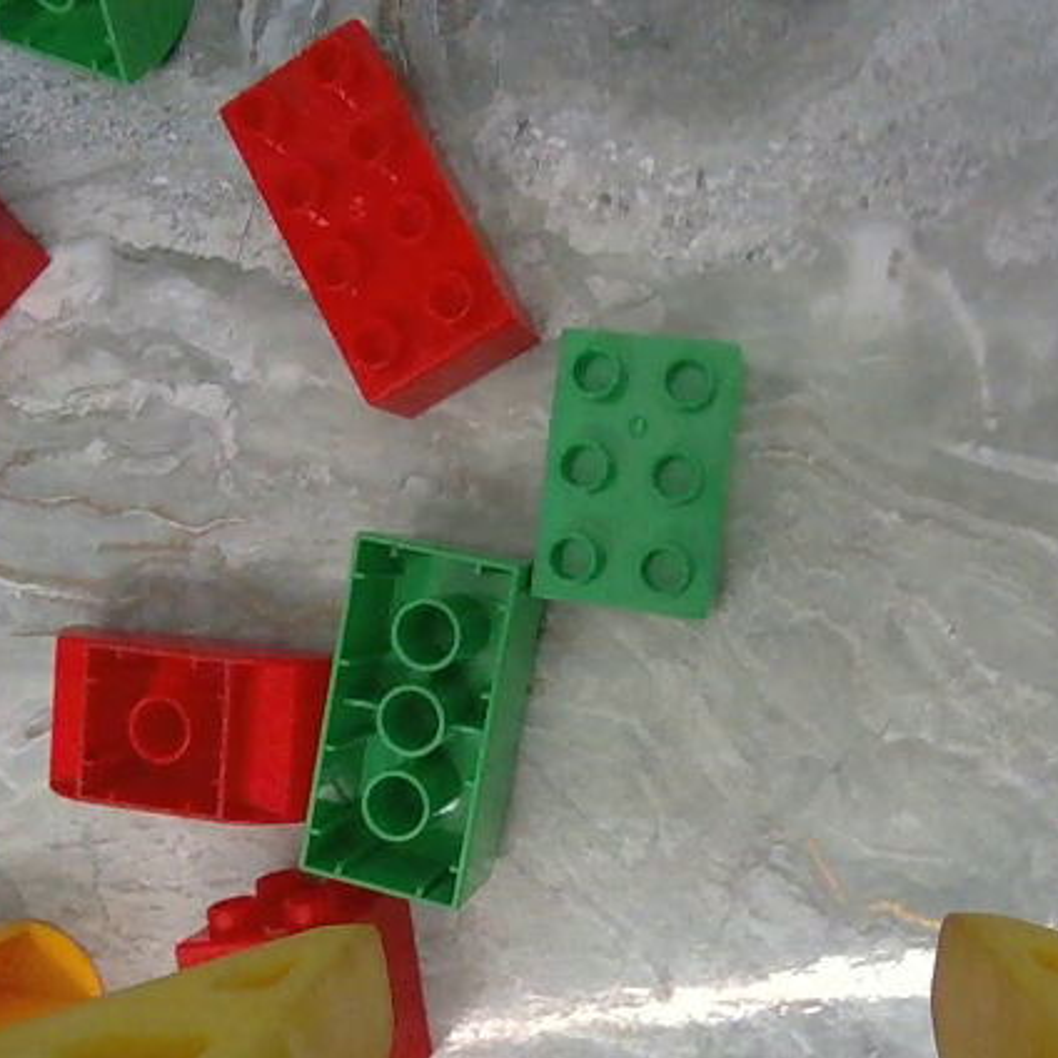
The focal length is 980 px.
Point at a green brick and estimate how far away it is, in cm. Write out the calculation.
Pixel: (440, 622)
Edges: (393, 892), (454, 551)
Size in the image = sqrt((454 - 393)^2 + (892 - 551)^2) = 346 px
Actual size: about 6.5 cm
Distance from the camera = focal length * actual size / size in the image = 980 * 6.5 / 346 = 18.4 cm
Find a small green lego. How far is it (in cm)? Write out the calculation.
Pixel: (118, 38)
Edges: (6, 41), (178, 41)
Size in the image = 178 - 6 = 172 px
Actual size: about 3.3 cm
Distance from the camera = focal length * actual size / size in the image = 980 * 3.3 / 172 = 18.8 cm
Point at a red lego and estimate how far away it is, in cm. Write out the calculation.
Pixel: (417, 305)
Edges: (288, 63), (461, 387)
Size in the image = sqrt((461 - 288)^2 + (387 - 63)^2) = 367 px
Actual size: about 6.5 cm
Distance from the camera = focal length * actual size / size in the image = 980 * 6.5 / 367 = 17.4 cm
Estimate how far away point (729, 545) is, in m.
0.19
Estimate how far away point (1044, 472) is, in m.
0.18
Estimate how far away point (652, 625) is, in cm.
19.0
